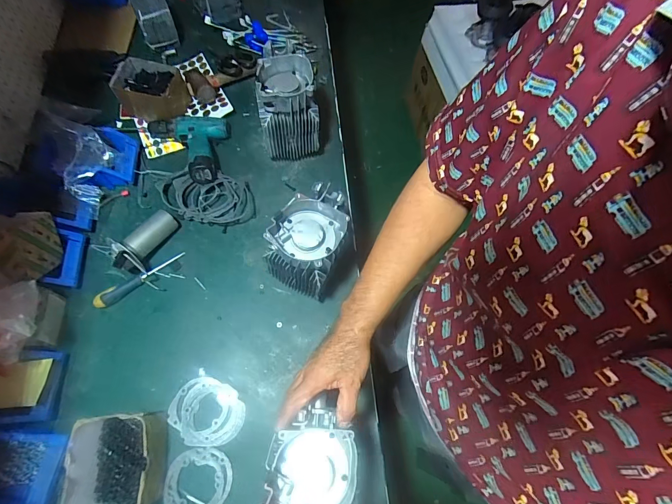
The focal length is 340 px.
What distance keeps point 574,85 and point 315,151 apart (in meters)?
0.672

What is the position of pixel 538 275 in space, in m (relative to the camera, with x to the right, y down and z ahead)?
(0.121, 0.014, 0.203)

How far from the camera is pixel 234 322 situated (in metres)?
0.681

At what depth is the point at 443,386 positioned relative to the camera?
0.348 meters

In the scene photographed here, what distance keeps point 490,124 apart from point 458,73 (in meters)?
1.168

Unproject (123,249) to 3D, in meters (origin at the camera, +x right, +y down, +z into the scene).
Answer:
(-0.406, -0.006, 0.635)

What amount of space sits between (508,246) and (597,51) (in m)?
0.116

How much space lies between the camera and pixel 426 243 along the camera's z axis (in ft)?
1.337

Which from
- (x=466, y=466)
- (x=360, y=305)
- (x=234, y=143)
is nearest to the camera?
(x=466, y=466)

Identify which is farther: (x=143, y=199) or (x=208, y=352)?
(x=143, y=199)

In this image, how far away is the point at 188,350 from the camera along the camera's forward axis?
661 millimetres

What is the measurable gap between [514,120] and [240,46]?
3.030ft

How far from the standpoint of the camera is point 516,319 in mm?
226

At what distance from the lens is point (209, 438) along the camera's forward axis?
23.77 inches

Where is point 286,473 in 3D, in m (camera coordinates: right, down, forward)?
(-0.067, 0.298, 0.451)

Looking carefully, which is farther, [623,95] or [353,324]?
[353,324]

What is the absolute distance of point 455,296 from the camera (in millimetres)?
346

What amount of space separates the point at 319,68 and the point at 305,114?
12.94 inches

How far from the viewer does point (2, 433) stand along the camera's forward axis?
1.680 ft

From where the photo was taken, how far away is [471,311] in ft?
1.020

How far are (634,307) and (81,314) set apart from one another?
826 millimetres

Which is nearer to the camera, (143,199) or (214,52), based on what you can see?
(143,199)

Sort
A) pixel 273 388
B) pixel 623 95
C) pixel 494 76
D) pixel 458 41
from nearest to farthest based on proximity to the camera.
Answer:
pixel 623 95, pixel 494 76, pixel 273 388, pixel 458 41
